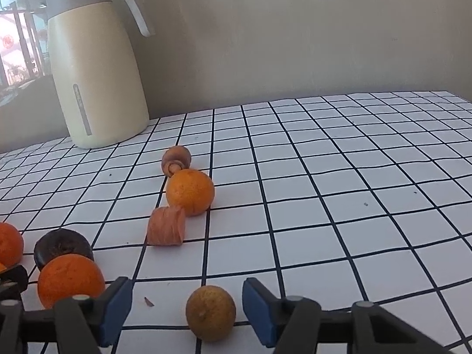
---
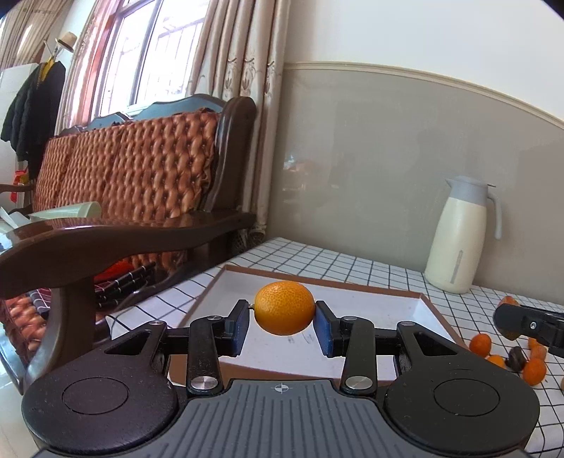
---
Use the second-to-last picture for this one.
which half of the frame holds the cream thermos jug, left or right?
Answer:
left
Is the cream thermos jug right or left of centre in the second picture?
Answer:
right
